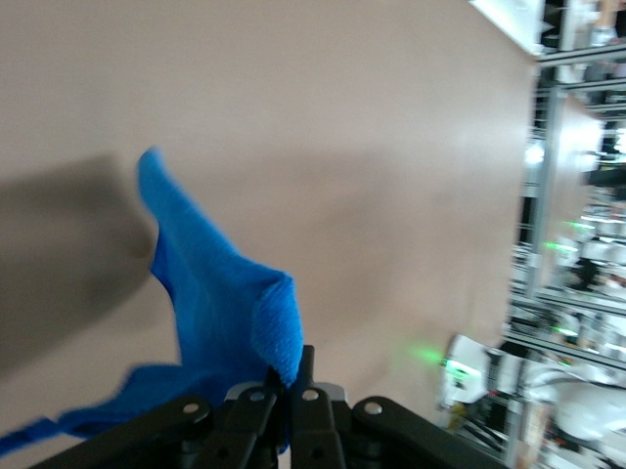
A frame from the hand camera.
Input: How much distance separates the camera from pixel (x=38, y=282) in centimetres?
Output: 32.1
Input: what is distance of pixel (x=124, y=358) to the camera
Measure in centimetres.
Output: 38.8
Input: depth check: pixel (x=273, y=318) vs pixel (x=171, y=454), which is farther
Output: pixel (x=273, y=318)
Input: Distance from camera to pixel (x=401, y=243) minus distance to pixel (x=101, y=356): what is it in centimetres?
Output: 45.9
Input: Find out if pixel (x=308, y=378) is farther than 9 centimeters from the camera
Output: yep
